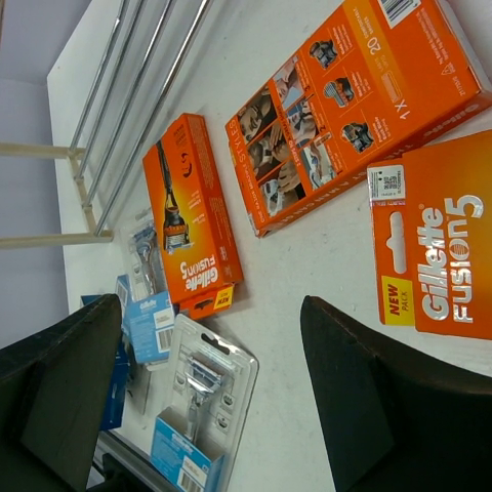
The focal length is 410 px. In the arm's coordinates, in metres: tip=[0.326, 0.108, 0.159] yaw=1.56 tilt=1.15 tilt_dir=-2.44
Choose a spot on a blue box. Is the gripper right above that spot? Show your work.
Blue box: pixel (194, 468)
Going straight down, the gripper lands at: (406, 264)
Gap right in the picture ≈ -0.205 m
Gap up in the picture ≈ -0.241 m
Picture right, in the arm's axes = (cos(yaw), sin(yaw)) = (cos(1.56), sin(1.56)) = (0.011, 1.000)
Picture up, in the arm's axes = (-sin(yaw), cos(yaw)) = (-1.000, 0.011)
Move = gap right * picture right + gap up * picture up = -0.205 * (0.011, 1.000) + (-0.241) * (-1.000, 0.011) = (0.239, -0.208) m
Target = tip + move = (0.326, 0.108) + (0.239, -0.208) = (0.565, -0.100) m
Length of the move = sqrt(0.239^2 + (-0.208)^2) = 0.317 m
Lined up (within 0.02 m)? 0.317 >= 0.02, so no
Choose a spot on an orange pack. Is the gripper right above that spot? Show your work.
Orange pack: pixel (387, 76)
Going straight down, the gripper lands at: (406, 264)
Gap right in the picture ≈ -0.015 m
Gap up in the picture ≈ 0.105 m
Picture right, in the arm's axes = (cos(yaw), sin(yaw)) = (cos(1.56), sin(1.56)) = (0.011, 1.000)
Picture up, in the arm's axes = (-sin(yaw), cos(yaw)) = (-1.000, 0.011)
Move = gap right * picture right + gap up * picture up = -0.015 * (0.011, 1.000) + 0.105 * (-1.000, 0.011) = (-0.105, -0.014) m
Target = tip + move = (0.326, 0.108) + (-0.105, -0.014) = (0.221, 0.094) m
Length of the move = sqrt((-0.105)^2 + (-0.014)^2) = 0.106 m
Lined up (within 0.02 m)? 0.106 >= 0.02, so no
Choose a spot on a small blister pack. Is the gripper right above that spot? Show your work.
Small blister pack: pixel (200, 422)
Going straight down, the gripper lands at: (406, 264)
Gap right in the picture ≈ -0.211 m
Gap up in the picture ≈ -0.196 m
Picture right, in the arm's axes = (cos(yaw), sin(yaw)) = (cos(1.56), sin(1.56)) = (0.011, 1.000)
Picture up, in the arm's axes = (-sin(yaw), cos(yaw)) = (-1.000, 0.011)
Move = gap right * picture right + gap up * picture up = -0.211 * (0.011, 1.000) + (-0.196) * (-1.000, 0.011) = (0.194, -0.213) m
Target = tip + move = (0.326, 0.108) + (0.194, -0.213) = (0.520, -0.105) m
Length of the move = sqrt(0.194^2 + (-0.213)^2) = 0.288 m
Lined up (within 0.02 m)? 0.288 >= 0.02, so no
